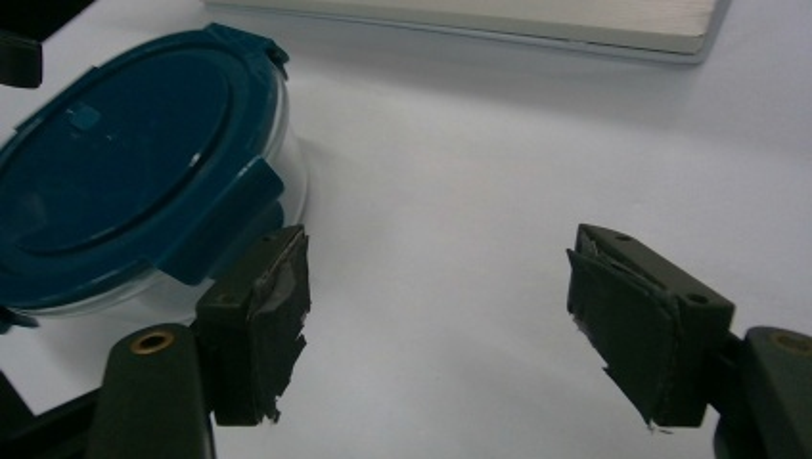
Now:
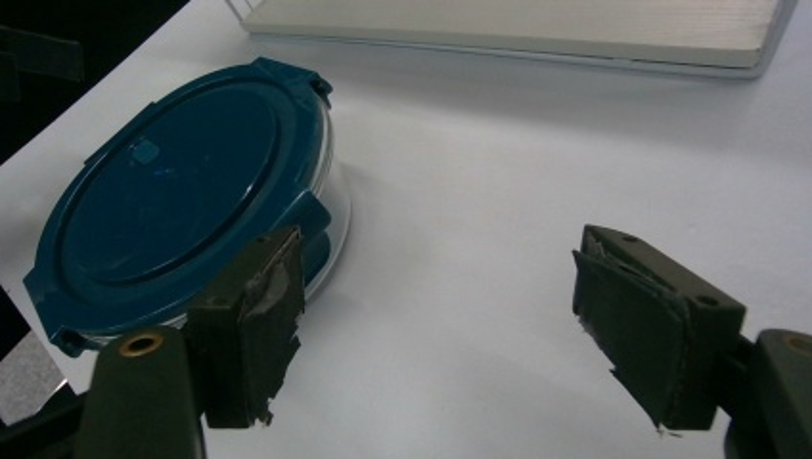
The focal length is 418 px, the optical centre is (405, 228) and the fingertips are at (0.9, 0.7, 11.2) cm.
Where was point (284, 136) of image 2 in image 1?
[236, 104]
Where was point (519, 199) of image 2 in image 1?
[480, 176]
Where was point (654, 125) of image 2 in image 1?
[605, 106]
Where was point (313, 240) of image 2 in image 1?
[265, 209]
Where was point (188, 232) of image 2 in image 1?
[130, 200]
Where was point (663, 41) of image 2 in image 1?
[616, 24]
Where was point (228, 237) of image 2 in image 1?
[174, 204]
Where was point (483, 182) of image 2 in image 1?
[443, 159]
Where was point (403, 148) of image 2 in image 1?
[361, 123]
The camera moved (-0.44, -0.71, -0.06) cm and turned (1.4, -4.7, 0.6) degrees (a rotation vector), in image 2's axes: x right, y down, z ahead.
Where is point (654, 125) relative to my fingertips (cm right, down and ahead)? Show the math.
Match in image 1: (605, 106)
Lens distortion: small
With the camera's turn undone = (605, 106) rotated by (-1.4, 4.7, -0.6) degrees = (646, 110)
Parallax in y = 110 - 125 = -15 px
Pixels from centre = 110 - 228 = -118 px
Depth = (focal length · move down - pixels from centre · move ahead) / parallax = (418 · (-0.71) - (-118) · (-0.06)) / (-15) = (-296.78 - 7.08) / (-15) = -303.86 / (-15) = 20.3 cm
Right of the camera = (x - centre x) · depth / focal length = (654 - 405) · 20.3 / 418 = 12.1 cm
Down from the camera = (y - centre y) · depth / focal length = (125 - 228) · 20.3 / 418 = -5.0 cm
Offset = (right, down, depth) - fingertips = (12.1, -5.0, 20.3) - (0.9, 0.7, 11.2) = (11.2, -5.7, 9.1) cm
Between the fingers? no
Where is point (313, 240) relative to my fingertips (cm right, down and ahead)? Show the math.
Match in image 1: (265, 209)
Lens distortion: small
With the camera's turn undone = (265, 209) rotated by (-1.4, 4.7, -0.6) degrees = (302, 221)
Parallax in y = 221 - 240 = -19 px
Pixels from centre = 221 - 228 = -7 px
Depth = (focal length · move down - pixels from centre · move ahead) / parallax = (418 · (-0.71) - (-7) · (-0.06)) / (-19) = (-296.78 - 0.42) / (-19) = -297.2 / (-19) = 15.6 cm
Right of the camera = (x - centre x) · depth / focal length = (313 - 405) · 15.6 / 418 = -3.4 cm
Down from the camera = (y - centre y) · depth / focal length = (240 - 228) · 15.6 / 418 = 0.4 cm
Offset = (right, down, depth) - fingertips = (-3.4, 0.4, 15.6) - (0.9, 0.7, 11.2) = (-4.3, -0.3, 4.4) cm
Between the fingers? no
